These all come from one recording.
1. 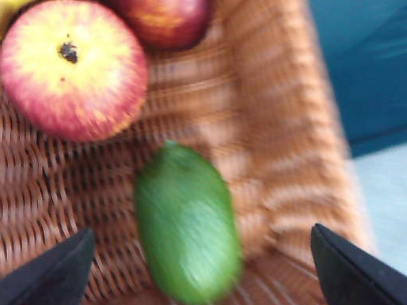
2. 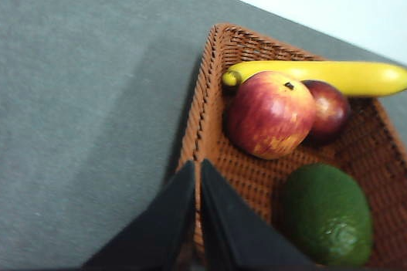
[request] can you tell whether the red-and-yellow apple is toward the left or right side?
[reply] Right.
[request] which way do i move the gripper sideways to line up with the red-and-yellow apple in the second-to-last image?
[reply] Left.
